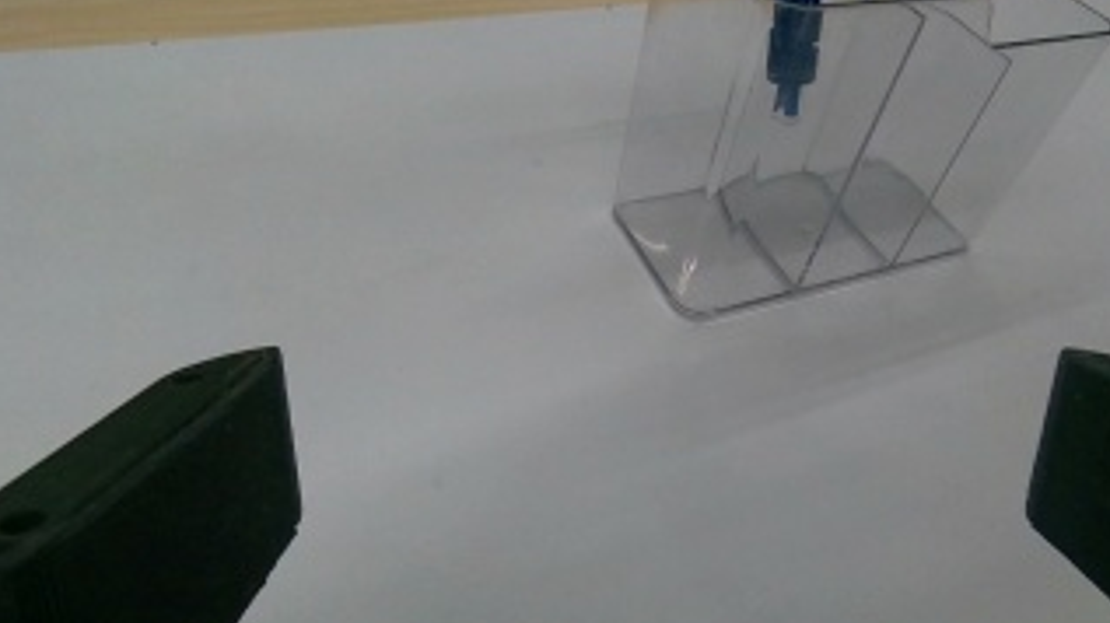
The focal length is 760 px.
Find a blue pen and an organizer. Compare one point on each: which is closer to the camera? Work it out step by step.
Blue pen: pixel (800, 47), depth ≈ 17.3 cm
Organizer: pixel (789, 197), depth ≈ 21.4 cm
Depths: 17.3 < 21.4
Closer to the camera: blue pen
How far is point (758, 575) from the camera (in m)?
0.19
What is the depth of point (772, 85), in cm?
18.0
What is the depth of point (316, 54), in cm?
30.7
